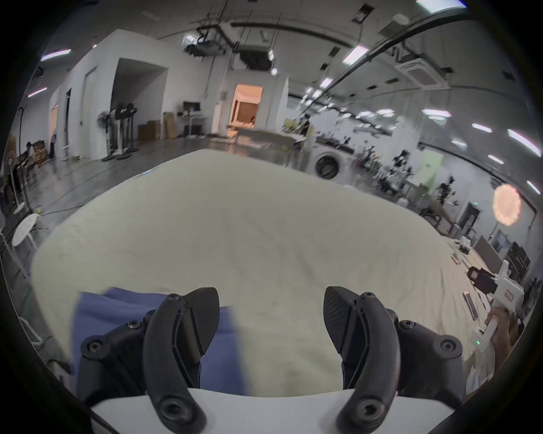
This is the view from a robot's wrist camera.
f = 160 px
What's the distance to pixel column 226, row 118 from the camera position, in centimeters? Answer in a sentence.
The z-distance from the camera to pixel column 226, row 118 is 582.8 centimeters.
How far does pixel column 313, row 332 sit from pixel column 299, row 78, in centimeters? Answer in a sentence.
The 3D distance between pixel column 299, row 78 and pixel column 313, row 332 comes to 873.7 centimeters.
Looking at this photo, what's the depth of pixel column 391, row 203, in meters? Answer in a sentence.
From the lens, pixel column 391, row 203 is about 1.060 meters away.
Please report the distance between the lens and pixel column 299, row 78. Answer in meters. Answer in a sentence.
In this image, the depth of pixel column 299, row 78 is roughly 5.606 meters.
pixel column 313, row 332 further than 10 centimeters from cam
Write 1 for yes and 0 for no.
1
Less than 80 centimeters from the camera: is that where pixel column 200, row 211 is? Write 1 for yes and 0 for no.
1
